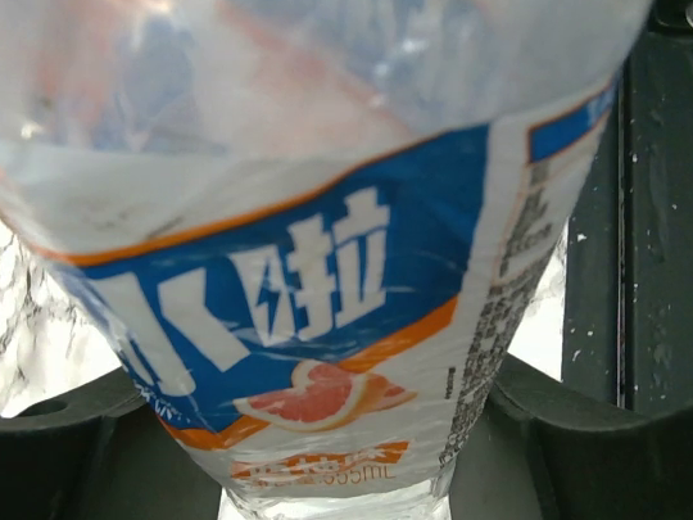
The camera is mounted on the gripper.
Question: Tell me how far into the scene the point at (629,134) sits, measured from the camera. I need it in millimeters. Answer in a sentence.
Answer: The distance between the lens and the point at (629,134) is 310 mm.

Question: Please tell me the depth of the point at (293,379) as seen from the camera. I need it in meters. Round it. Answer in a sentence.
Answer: Measured from the camera, the point at (293,379) is 0.07 m away.

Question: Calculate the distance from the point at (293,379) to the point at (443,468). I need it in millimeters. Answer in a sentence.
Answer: The straight-line distance between the point at (293,379) and the point at (443,468) is 52 mm.

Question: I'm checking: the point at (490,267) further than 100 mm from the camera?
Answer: No

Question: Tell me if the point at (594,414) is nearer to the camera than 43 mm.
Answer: No

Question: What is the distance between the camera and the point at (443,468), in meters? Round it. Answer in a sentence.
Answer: The camera is separated from the point at (443,468) by 0.10 m.

